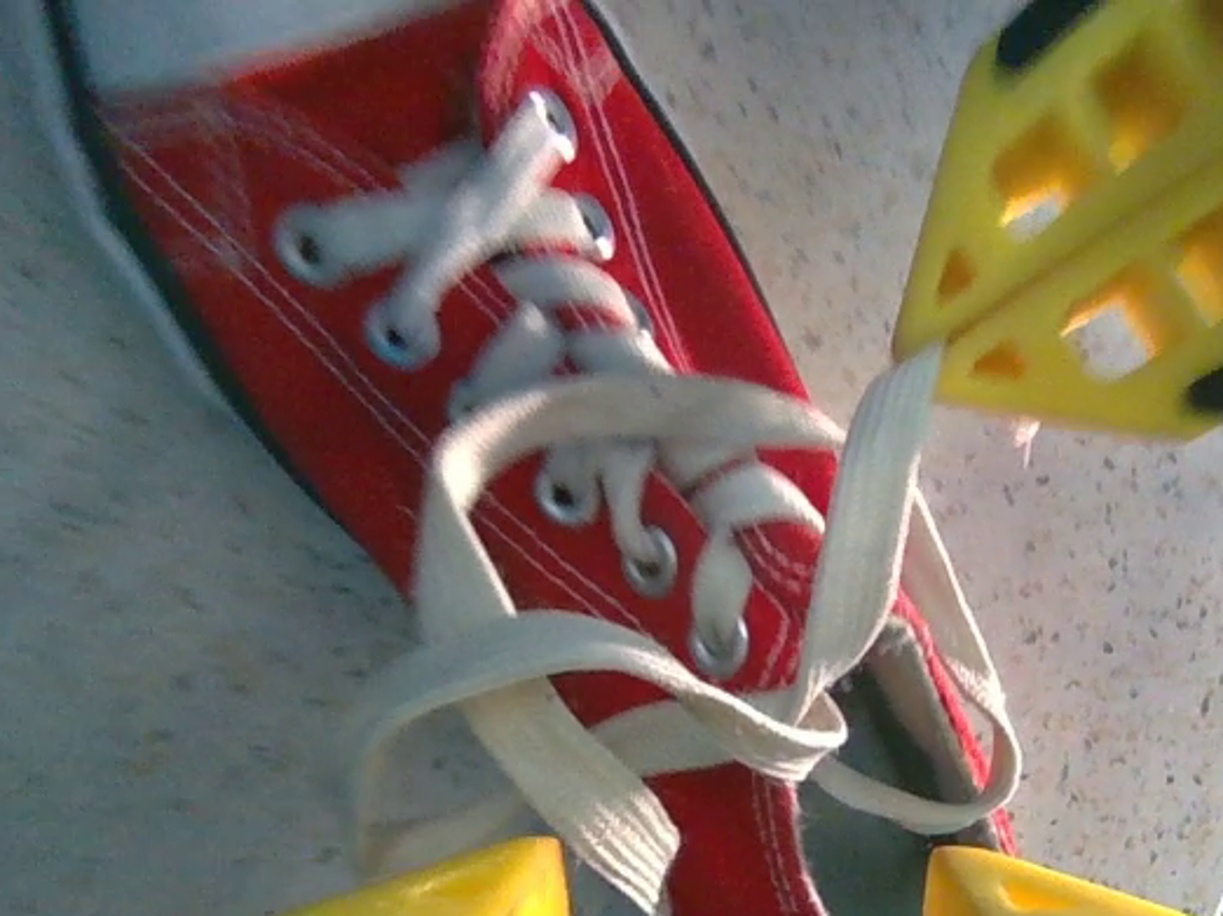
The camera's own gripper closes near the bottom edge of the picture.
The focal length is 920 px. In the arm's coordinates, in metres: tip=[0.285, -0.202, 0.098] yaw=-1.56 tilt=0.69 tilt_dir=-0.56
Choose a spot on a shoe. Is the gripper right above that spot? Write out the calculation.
Shoe: pixel (429, 235)
Going straight down, the gripper lands at: (643, 833)
Gap right in the image: about -0.030 m
Gap up in the image: about 0.080 m
Image right, in the arm's axes = (cos(yaw), sin(yaw)) = (cos(-1.56), sin(-1.56)) = (0.011, -1.000)
Image up, in the arm's axes = (-sin(yaw), cos(yaw)) = (1.000, 0.011)
Move = gap right * image right + gap up * image up = -0.030 * (0.011, -1.000) + 0.080 * (1.000, 0.011) = (0.080, 0.031) m
Goal = tip + move = (0.285, -0.202) + (0.080, 0.031) = (0.365, -0.171) m
Distance to move = sqrt(0.080^2 + 0.031^2) = 0.086 m
Lined up (within 0.02 m)? 0.086 >= 0.02, so no
